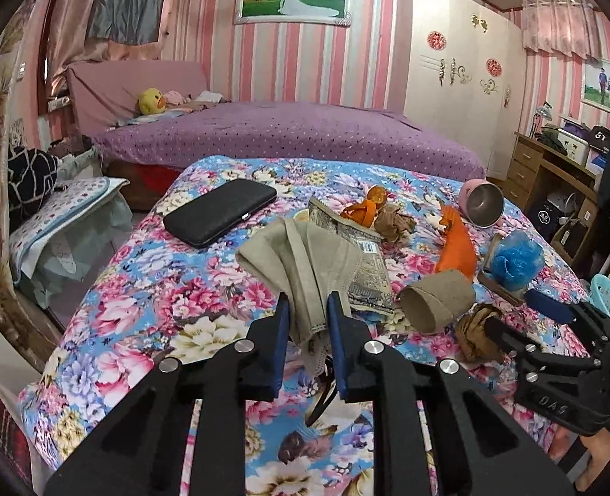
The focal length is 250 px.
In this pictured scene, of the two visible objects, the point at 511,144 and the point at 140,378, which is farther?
the point at 511,144

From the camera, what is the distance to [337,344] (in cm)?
8.3

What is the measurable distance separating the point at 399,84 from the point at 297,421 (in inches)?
110.07

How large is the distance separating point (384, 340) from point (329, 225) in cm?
11.7

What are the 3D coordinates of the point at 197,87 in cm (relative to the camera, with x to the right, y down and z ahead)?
(-120.4, -176.2, 213.8)

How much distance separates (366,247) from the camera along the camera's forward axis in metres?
0.241

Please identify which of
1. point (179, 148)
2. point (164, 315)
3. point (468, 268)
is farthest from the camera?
point (179, 148)

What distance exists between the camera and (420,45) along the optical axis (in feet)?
5.087

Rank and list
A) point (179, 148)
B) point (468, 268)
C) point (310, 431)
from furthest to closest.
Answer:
point (179, 148), point (468, 268), point (310, 431)

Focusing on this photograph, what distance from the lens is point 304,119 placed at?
1.127 meters

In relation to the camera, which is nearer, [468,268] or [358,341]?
[358,341]

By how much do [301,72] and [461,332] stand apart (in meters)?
2.967

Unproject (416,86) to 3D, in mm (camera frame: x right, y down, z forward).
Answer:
(1061, -1517, 1816)

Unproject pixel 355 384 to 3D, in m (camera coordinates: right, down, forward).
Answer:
(0.015, 0.041, 0.065)

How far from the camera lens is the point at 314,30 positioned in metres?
1.975

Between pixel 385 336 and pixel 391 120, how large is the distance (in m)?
1.743

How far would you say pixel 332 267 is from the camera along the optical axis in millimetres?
141

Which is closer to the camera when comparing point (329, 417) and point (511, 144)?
point (329, 417)

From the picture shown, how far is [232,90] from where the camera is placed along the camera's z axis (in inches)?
95.61

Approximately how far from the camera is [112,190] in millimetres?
481

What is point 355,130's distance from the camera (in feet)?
3.231

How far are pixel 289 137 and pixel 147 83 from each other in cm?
152.8

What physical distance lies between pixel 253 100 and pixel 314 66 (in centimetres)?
82.7
